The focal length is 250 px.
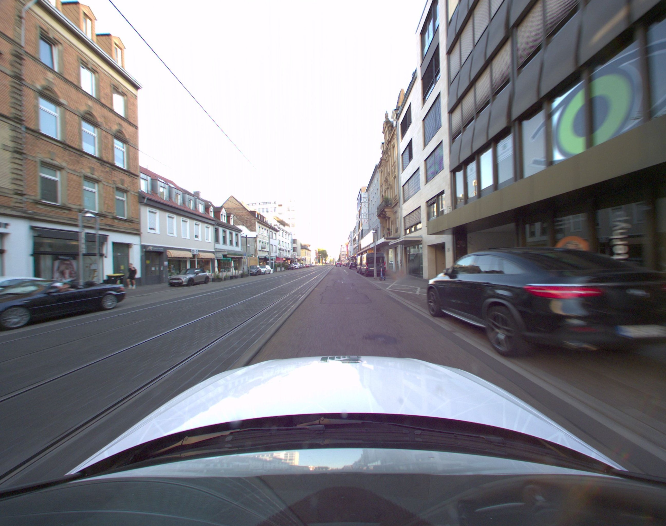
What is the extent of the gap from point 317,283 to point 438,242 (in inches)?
347

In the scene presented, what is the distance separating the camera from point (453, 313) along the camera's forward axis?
569 cm

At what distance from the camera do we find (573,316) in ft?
10.1

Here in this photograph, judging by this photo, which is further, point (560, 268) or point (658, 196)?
point (658, 196)

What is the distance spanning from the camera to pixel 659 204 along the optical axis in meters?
5.52

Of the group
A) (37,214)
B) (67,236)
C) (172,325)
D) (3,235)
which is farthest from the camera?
(67,236)

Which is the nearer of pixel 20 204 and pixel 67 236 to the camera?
pixel 20 204

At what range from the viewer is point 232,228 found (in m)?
38.3

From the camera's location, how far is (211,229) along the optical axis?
32464mm

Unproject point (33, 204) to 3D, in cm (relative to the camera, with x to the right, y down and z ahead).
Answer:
(-1635, -302, 1341)

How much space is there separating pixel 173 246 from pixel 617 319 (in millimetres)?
29384

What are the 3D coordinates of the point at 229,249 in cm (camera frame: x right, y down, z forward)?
(-1628, -179, 3738)

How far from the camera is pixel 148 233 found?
2159cm

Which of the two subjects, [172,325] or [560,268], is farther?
[172,325]

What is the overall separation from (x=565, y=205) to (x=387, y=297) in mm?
6639

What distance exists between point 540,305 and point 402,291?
9604mm

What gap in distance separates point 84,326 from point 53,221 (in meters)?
13.0

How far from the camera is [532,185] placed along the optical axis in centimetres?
677

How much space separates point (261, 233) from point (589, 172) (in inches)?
2091

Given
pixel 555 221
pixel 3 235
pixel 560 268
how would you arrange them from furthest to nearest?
1. pixel 3 235
2. pixel 555 221
3. pixel 560 268

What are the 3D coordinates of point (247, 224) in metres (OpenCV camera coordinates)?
(-18.29, -7.44, 50.68)

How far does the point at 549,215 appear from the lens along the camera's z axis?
7997 mm

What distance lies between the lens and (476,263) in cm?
492
